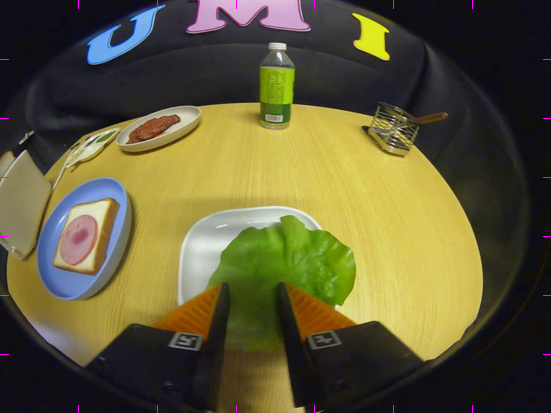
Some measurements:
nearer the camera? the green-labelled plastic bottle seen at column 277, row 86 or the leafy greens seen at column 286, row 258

the leafy greens

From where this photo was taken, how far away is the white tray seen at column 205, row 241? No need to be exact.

around 17cm

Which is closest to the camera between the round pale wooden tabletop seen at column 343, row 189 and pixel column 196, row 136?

the round pale wooden tabletop seen at column 343, row 189

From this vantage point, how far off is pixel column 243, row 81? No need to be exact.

around 43cm

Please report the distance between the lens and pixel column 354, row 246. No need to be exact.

around 18cm

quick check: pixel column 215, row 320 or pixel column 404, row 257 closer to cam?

pixel column 215, row 320

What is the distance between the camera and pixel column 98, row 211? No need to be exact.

around 16cm

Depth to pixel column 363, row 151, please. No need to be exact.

around 32cm

